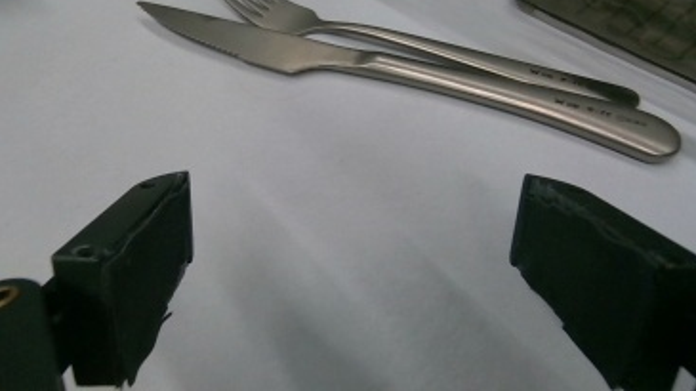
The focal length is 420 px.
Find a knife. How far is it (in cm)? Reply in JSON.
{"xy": [620, 128], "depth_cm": 13.7}
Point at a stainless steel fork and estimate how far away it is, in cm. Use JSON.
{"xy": [258, 4], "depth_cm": 20.5}
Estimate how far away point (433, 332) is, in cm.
11.1
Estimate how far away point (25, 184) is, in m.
0.155
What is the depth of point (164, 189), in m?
0.073
